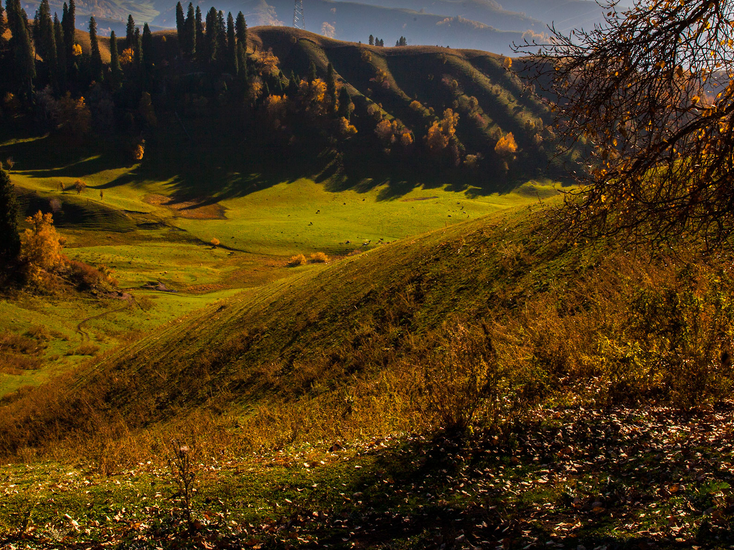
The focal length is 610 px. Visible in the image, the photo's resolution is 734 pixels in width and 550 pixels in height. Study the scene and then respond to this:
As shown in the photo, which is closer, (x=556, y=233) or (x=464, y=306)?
(x=556, y=233)

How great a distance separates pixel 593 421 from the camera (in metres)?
14.7

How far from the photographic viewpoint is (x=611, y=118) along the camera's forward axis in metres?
10.3

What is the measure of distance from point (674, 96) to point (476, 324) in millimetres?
17072

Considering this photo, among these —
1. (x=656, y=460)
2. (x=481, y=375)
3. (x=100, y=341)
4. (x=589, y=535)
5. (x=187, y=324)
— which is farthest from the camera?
(x=100, y=341)

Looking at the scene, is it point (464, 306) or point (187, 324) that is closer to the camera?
point (464, 306)

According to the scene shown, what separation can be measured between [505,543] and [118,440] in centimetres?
2040

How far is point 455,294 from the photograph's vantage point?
30978mm

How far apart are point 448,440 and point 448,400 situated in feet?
3.24

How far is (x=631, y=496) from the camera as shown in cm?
1086

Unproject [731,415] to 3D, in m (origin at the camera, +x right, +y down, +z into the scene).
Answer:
(7.66, 2.89, 13.58)

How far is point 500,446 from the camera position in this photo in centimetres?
1427

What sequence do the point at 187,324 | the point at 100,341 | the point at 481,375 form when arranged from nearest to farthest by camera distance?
the point at 481,375 → the point at 187,324 → the point at 100,341

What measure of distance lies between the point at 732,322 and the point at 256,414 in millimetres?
17558

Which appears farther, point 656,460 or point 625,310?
point 625,310

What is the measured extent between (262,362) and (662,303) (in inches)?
850

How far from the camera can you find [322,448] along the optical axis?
1728 centimetres

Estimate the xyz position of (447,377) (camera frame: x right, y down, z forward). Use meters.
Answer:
(2.31, 2.94, 18.46)

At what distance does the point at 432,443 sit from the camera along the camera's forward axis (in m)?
15.1

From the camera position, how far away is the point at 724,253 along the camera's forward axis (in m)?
23.4

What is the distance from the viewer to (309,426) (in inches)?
847

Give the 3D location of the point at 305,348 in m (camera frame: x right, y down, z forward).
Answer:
(-3.31, 3.79, 32.49)

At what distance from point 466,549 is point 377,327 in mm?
21536
